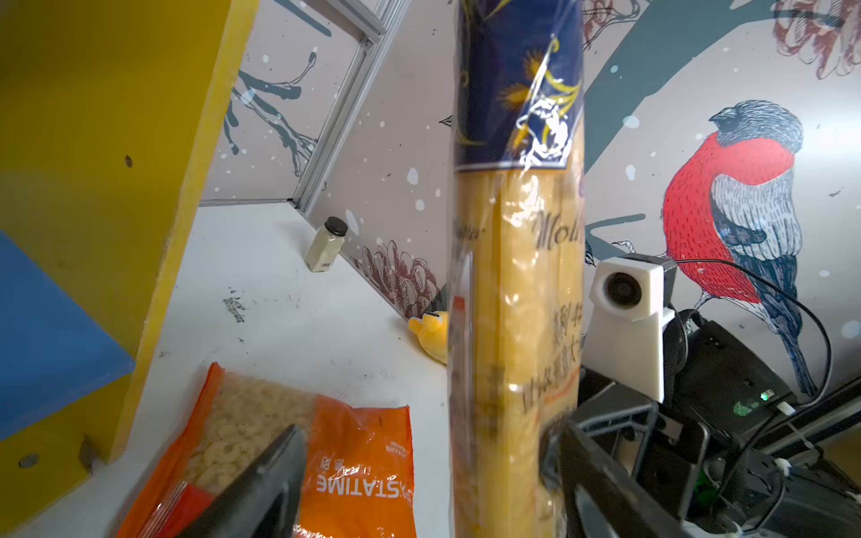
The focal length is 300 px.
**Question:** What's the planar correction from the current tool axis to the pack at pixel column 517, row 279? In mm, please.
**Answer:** Move 27 millimetres to the right and 43 millimetres up.

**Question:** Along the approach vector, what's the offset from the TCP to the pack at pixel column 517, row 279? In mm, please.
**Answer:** Still 17 millimetres.

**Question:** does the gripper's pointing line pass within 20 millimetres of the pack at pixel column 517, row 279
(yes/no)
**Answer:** no

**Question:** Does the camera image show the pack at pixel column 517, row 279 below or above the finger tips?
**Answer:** The pack at pixel column 517, row 279 appears above the finger tips in the camera image.

